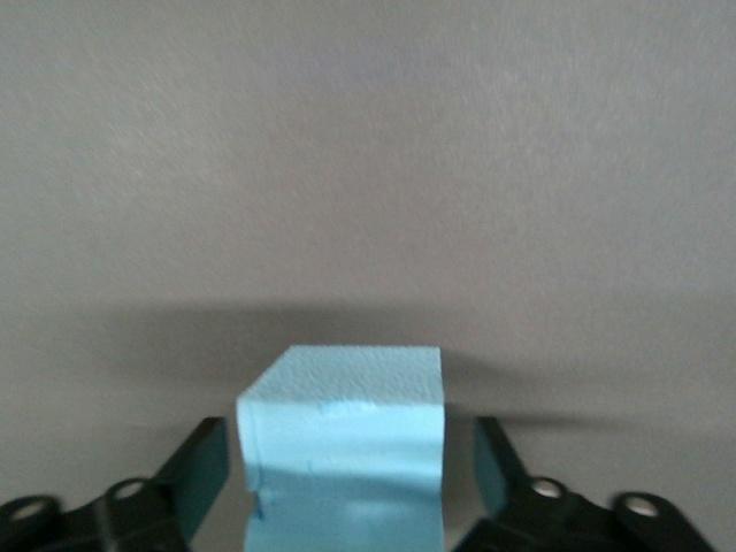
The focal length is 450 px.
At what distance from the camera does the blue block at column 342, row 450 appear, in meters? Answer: 0.118m.
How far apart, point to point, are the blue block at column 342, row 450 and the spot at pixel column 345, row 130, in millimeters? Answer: 112mm.
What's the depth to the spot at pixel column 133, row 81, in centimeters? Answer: 17.1cm.
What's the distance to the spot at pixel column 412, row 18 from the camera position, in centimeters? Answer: 15.9cm.
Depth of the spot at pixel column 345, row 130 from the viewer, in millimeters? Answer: 166mm.
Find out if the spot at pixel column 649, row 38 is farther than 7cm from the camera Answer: Yes.
